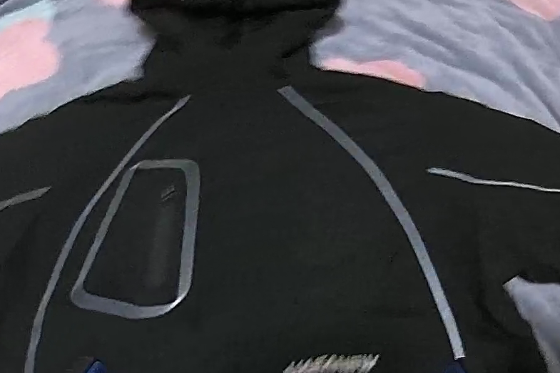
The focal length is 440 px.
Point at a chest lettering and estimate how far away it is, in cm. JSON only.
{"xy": [329, 368], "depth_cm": 31.6}
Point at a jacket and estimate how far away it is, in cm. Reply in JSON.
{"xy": [260, 322], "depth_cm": 33.8}
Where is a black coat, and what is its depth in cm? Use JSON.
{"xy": [260, 250], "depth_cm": 37.2}
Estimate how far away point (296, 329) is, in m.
0.333
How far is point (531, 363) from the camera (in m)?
0.308
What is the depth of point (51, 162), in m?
0.421
